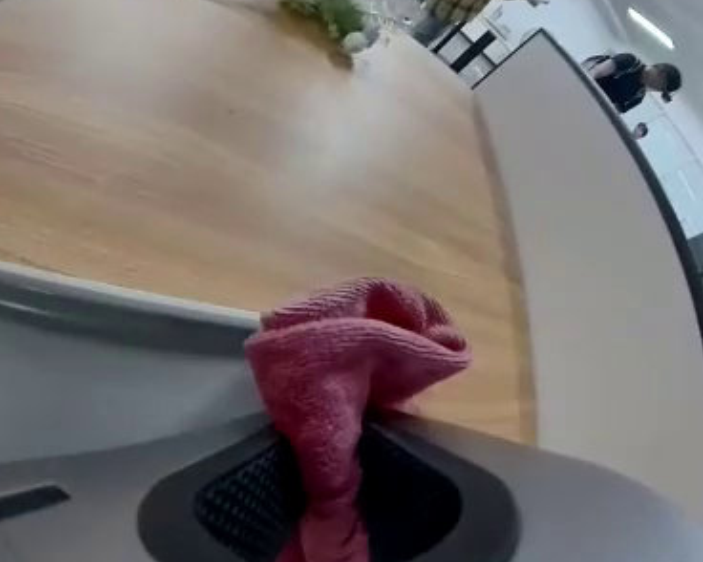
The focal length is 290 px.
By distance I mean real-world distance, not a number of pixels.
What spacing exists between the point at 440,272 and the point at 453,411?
0.148 meters

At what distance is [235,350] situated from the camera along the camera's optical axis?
10.0 centimetres

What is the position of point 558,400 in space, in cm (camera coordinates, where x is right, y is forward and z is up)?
(29.4, 34.7, -17.0)

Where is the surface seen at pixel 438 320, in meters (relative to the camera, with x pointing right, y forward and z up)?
(0.031, 0.102, -0.014)

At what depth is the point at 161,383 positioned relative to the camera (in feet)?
0.274

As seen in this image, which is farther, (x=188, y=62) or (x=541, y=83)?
(x=541, y=83)

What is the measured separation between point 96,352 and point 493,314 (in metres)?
0.392

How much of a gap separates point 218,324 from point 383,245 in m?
0.205

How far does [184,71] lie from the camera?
0.679ft

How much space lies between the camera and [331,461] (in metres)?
0.084

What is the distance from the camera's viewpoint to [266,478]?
0.074 meters

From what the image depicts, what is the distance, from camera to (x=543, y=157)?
0.457 metres

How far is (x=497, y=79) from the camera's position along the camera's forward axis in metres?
0.585

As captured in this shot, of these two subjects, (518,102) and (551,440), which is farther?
(518,102)

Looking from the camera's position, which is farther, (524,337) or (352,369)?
(524,337)

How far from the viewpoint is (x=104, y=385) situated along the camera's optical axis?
2.85 inches

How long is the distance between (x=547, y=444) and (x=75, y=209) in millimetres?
567
